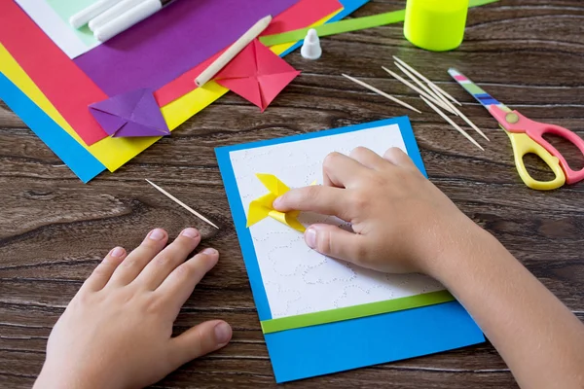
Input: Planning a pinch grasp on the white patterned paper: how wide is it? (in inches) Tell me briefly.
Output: 5.2 inches wide.
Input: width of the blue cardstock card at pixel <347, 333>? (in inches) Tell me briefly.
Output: Around 6.8 inches across.
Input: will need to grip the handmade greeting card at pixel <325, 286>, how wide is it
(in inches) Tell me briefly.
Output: Looks like 6.1 inches.
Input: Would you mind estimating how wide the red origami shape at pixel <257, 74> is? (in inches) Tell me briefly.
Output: I'd estimate 2.4 inches.
